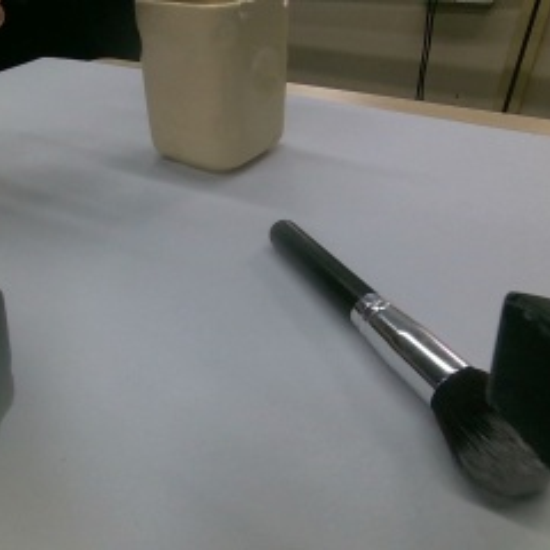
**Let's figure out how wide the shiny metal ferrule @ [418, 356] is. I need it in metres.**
0.018 metres

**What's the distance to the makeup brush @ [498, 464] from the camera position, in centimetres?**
14.9 centimetres

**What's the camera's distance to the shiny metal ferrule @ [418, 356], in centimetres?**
18.3 centimetres

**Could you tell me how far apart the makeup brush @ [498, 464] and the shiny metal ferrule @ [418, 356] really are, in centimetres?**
4.4 centimetres

